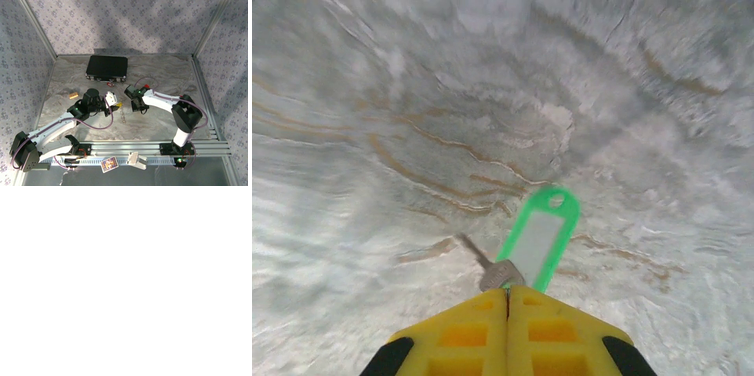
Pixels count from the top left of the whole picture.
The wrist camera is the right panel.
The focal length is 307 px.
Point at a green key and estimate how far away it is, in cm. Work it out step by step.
Location: (538, 235)
Edges: (521, 273), (562, 188)
Size in the image = sqrt((562 - 521)^2 + (273 - 188)^2) = 94 px
Real size ≈ 3.8 cm
Distance = focal length * real size / size in the image = 307 * 3.8 / 94 = 12.4 cm
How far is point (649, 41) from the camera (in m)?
0.111
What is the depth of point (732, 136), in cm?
12.2
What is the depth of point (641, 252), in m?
0.132
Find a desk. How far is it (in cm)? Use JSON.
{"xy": [370, 117], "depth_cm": 10.9}
